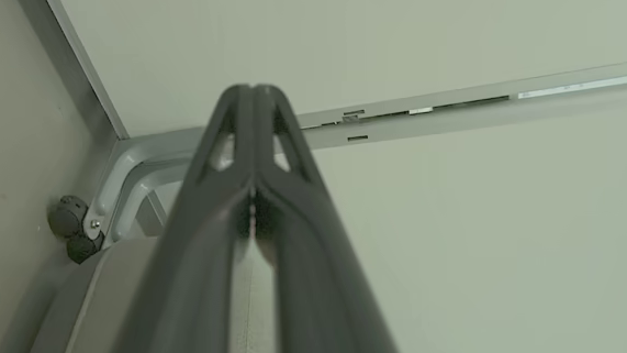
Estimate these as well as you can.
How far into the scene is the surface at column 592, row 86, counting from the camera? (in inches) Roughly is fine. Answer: Roughly 35 inches from the viewpoint.
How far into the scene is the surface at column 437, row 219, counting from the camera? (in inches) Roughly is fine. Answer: Roughly 43 inches from the viewpoint.
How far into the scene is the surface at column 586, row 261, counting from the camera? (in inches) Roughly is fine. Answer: Roughly 47 inches from the viewpoint.
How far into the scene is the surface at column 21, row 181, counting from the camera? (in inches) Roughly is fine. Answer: Roughly 30 inches from the viewpoint.
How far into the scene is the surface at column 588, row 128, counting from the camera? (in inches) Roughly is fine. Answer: Roughly 37 inches from the viewpoint.
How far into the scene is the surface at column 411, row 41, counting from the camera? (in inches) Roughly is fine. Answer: Roughly 32 inches from the viewpoint.
